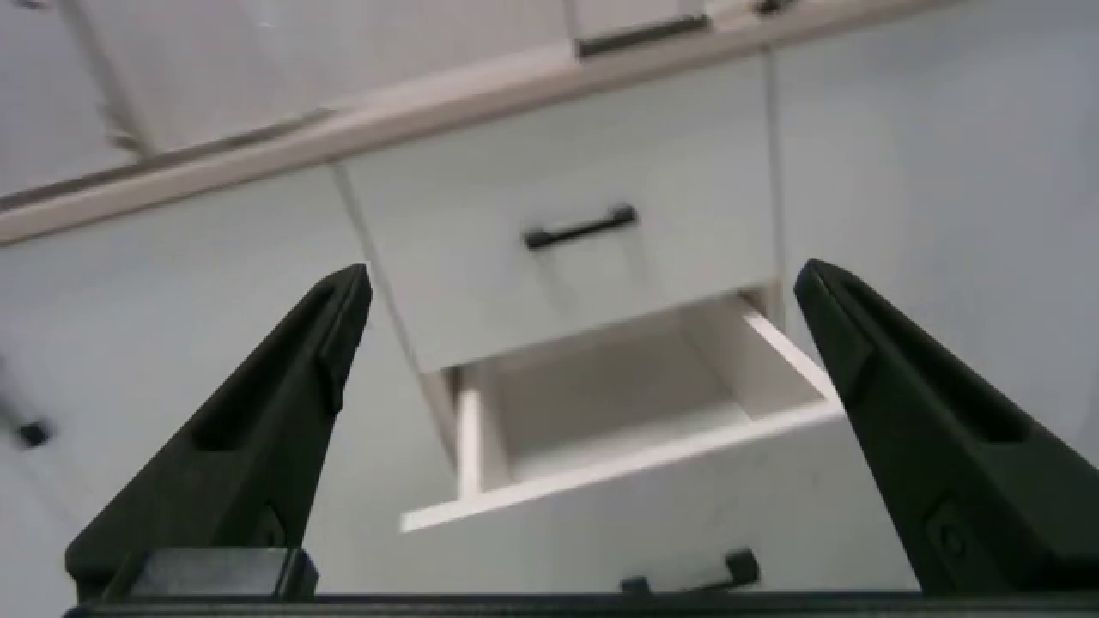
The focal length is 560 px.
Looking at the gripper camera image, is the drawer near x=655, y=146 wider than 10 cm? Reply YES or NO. YES
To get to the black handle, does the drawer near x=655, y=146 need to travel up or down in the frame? down
